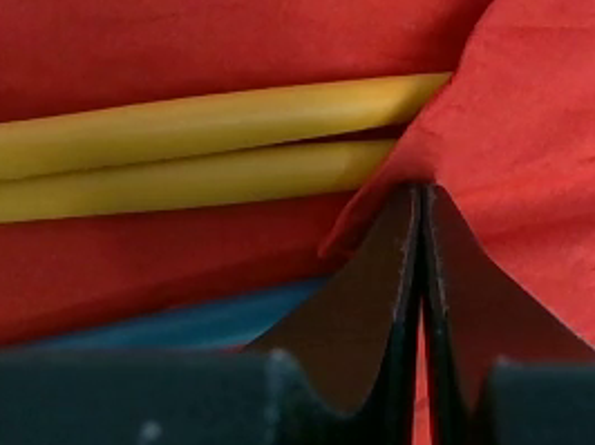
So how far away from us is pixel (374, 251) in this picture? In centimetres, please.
About 11.6 centimeters
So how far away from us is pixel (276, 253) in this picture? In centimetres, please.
About 14.7 centimeters
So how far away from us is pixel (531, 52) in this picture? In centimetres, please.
About 14.5 centimeters
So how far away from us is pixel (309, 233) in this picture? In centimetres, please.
About 14.8 centimeters
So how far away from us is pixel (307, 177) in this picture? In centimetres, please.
About 14.0 centimeters
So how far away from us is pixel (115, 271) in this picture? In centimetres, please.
About 14.0 centimeters
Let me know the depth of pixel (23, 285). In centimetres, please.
About 13.8 centimeters
